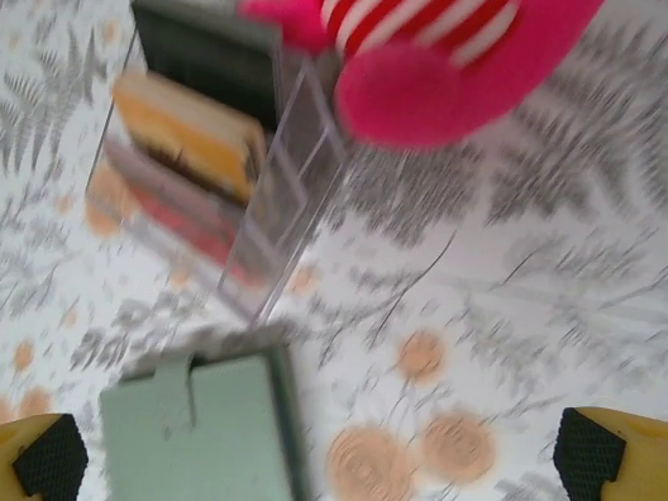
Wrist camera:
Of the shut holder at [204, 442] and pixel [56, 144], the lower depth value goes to the shut holder at [204, 442].
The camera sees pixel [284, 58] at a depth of 182 mm.
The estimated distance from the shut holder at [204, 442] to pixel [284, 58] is 171 mm.
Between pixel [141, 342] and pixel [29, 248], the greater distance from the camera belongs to pixel [29, 248].
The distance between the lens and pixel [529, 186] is 207 mm.
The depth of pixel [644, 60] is 197 mm.
